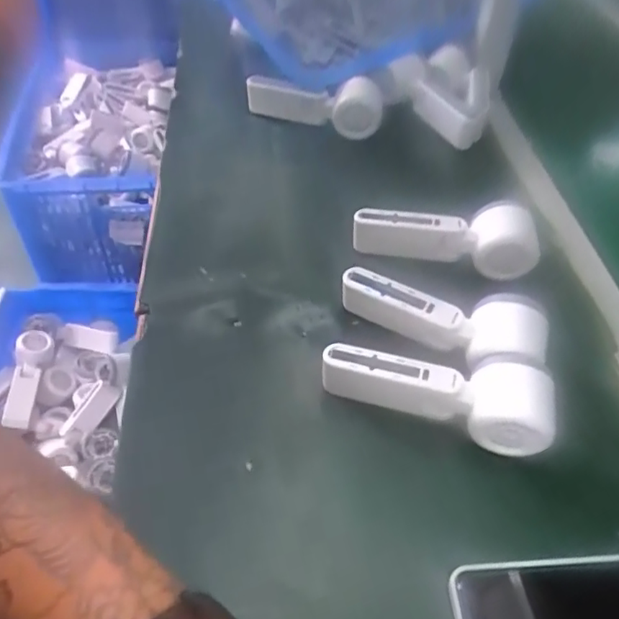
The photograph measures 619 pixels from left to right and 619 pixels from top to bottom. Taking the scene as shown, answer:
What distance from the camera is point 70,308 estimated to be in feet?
2.99

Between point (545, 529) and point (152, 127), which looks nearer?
point (545, 529)

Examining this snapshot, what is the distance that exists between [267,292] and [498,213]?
21.5cm

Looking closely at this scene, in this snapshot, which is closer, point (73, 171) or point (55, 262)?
point (73, 171)

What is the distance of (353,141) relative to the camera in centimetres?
66.9

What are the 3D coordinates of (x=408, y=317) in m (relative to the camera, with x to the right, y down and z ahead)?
(0.078, 0.006, 0.442)

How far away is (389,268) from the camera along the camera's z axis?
0.54 metres

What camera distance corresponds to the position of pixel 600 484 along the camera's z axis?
1.282ft

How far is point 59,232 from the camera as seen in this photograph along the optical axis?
42.13 inches

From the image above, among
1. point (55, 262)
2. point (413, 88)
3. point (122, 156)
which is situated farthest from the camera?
point (55, 262)

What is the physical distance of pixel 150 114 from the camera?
105.9cm

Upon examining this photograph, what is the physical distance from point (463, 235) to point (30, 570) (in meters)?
0.41

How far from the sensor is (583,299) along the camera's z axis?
50.2 centimetres

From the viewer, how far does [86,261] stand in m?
1.11

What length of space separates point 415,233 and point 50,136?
2.824 feet

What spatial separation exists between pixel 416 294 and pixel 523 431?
0.13 meters

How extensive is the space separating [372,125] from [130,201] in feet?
1.74

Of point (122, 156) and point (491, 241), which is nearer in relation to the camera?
point (491, 241)

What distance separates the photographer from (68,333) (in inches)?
35.82

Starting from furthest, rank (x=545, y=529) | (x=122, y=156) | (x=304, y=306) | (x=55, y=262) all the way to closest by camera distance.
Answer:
(x=55, y=262) → (x=122, y=156) → (x=304, y=306) → (x=545, y=529)

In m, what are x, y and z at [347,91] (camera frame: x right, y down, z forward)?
(0.042, -0.240, 0.614)

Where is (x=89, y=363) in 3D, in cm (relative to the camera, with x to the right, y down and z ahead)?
(-35.1, 8.6, 89.0)

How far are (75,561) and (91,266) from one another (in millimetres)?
949
